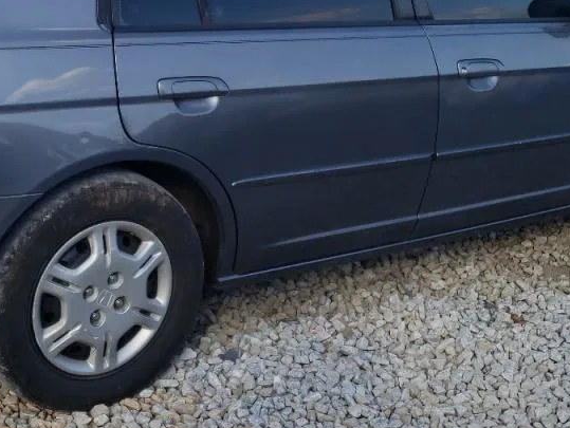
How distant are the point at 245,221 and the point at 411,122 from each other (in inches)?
26.2

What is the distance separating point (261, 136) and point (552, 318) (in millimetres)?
1475

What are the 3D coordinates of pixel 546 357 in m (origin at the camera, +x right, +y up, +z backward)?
(0.87, -0.48, -3.62)

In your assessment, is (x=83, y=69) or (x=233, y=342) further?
(x=233, y=342)

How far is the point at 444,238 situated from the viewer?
3796 millimetres

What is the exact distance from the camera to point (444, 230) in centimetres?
376

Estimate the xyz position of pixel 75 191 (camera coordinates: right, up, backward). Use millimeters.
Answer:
(-551, 58, -2691)

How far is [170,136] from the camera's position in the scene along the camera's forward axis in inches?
111

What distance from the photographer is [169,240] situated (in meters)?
2.95

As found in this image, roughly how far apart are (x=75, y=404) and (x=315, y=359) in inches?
33.4

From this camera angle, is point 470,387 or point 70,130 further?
point 470,387

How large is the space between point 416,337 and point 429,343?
54mm

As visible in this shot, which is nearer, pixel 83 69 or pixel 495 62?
pixel 83 69

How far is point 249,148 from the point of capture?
302 centimetres

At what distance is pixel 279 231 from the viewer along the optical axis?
3253mm

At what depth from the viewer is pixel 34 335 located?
2.77 metres

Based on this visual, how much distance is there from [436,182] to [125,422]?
1.34m

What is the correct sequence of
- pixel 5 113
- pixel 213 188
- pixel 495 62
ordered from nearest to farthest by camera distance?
pixel 5 113 → pixel 213 188 → pixel 495 62

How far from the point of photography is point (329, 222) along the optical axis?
3.36 meters

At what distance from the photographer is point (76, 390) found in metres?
2.92

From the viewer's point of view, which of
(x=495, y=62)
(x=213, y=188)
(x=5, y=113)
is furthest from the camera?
(x=495, y=62)

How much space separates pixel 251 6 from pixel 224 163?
1.58ft

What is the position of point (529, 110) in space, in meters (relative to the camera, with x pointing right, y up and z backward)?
(0.86, 0.37, -3.73)
